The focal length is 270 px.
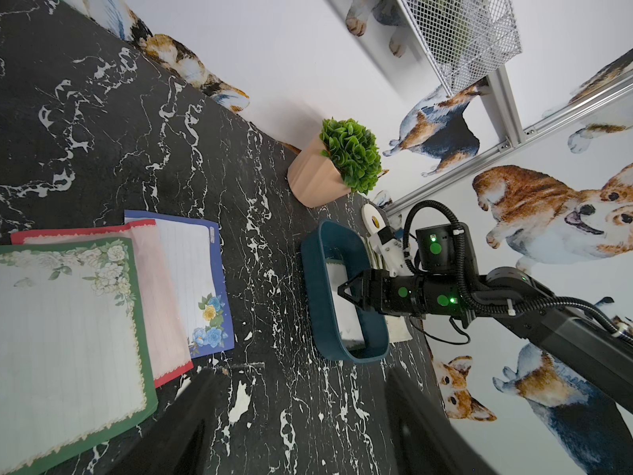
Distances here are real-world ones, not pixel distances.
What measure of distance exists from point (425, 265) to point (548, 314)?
0.461 feet

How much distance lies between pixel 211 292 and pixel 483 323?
0.746m

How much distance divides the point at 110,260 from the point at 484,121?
0.858 meters

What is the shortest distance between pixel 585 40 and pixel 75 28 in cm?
92.2

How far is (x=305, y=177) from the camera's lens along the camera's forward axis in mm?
530

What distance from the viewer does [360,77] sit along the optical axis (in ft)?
1.797

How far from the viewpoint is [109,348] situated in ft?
0.765

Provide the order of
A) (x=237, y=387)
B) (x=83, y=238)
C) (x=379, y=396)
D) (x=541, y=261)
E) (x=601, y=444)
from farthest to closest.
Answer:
(x=541, y=261)
(x=601, y=444)
(x=379, y=396)
(x=237, y=387)
(x=83, y=238)

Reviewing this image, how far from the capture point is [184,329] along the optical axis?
29.8 centimetres

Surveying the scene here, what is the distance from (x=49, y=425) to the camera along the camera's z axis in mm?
191

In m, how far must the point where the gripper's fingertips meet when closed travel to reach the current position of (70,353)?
0.237

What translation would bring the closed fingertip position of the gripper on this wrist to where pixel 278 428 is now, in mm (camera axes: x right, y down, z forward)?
(-45, 181, 247)

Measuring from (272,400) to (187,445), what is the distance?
1.074 ft

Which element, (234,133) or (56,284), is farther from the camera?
(234,133)

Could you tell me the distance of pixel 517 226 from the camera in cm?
76.1

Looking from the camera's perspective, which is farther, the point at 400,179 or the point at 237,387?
the point at 400,179

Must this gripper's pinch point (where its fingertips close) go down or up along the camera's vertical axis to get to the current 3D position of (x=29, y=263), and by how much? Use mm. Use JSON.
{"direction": "up", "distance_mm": 28}

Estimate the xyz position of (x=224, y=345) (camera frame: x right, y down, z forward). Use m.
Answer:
(-0.115, 0.124, 0.324)

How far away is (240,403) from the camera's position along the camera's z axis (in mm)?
317

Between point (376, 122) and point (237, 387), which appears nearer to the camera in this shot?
point (237, 387)

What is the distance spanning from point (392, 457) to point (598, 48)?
35.19 inches

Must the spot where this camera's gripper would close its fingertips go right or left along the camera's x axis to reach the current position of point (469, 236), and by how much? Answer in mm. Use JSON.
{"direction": "right", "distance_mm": 214}

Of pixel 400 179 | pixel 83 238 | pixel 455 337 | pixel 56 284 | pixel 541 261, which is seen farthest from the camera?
pixel 400 179

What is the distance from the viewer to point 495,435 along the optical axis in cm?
69.2

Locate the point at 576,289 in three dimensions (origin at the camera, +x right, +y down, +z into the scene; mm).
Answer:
(607, 113, 658)

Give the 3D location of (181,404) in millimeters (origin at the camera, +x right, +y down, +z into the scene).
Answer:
(-141, 162, 271)

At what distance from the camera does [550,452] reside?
2.053 ft
